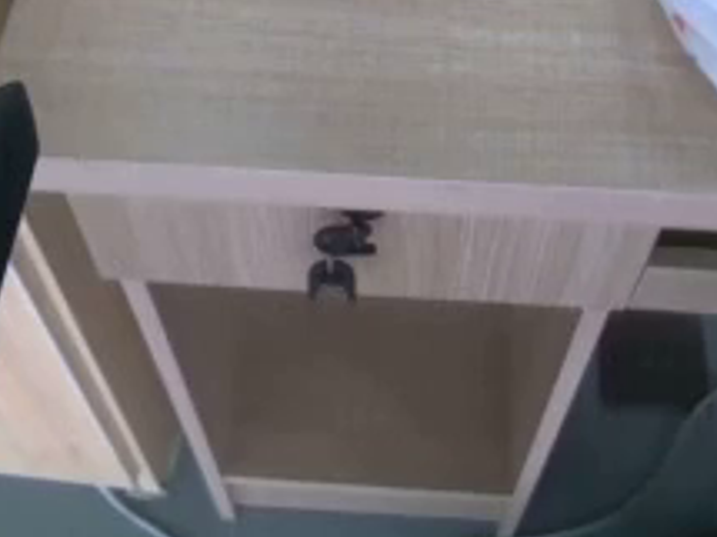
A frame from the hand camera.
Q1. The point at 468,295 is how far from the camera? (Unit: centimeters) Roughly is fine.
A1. Depth: 60 cm.

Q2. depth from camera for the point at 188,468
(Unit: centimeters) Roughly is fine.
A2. About 115 cm from the camera.

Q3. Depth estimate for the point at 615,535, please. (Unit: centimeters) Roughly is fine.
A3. It's about 112 cm away.

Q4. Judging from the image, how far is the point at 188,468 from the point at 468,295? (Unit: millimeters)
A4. 621 mm

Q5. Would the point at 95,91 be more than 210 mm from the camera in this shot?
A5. yep

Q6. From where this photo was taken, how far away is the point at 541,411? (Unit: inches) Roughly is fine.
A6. Roughly 32 in.

